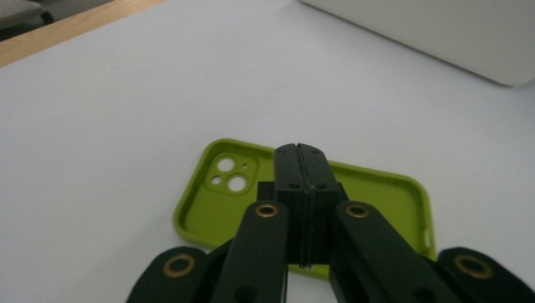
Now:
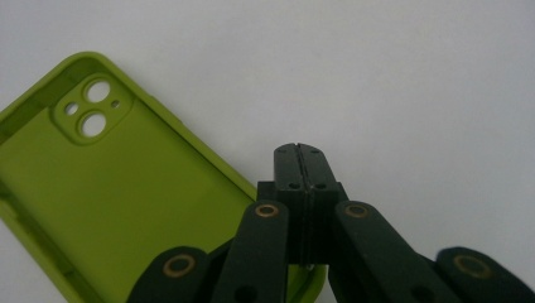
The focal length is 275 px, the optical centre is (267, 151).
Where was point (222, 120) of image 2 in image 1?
hidden
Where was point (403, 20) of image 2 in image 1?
[452, 178]
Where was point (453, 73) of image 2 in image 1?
[493, 227]
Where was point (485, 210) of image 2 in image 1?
out of view
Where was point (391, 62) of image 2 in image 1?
[444, 208]
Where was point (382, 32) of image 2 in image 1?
[437, 184]
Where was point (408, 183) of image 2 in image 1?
out of view
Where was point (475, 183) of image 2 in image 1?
out of view
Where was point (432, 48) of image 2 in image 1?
[475, 204]
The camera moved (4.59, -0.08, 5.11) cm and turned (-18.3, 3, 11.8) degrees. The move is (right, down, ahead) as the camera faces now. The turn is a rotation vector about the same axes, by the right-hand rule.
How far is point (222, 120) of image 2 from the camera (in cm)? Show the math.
In image 1: hidden, so can't triangulate
Depth ~ 13.0 cm
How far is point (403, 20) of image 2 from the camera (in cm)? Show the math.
In image 1: (452, 178)
Lens distortion: small
With the camera's turn undone = (452, 178) rotated by (18.3, -3, -11.8) degrees = (431, 52)
Shift in y = 52 - 20 = 32 px
Pixels from centre = 52 - 151 = -99 px
Depth = (focal length * move down - pixels from centre * move ahead) / shift = (275 * (-0.08) - (-99) * 5.11) / 32 = (-22 - (-505.89)) / 32 = 483.89 / 32 = 15.1 cm
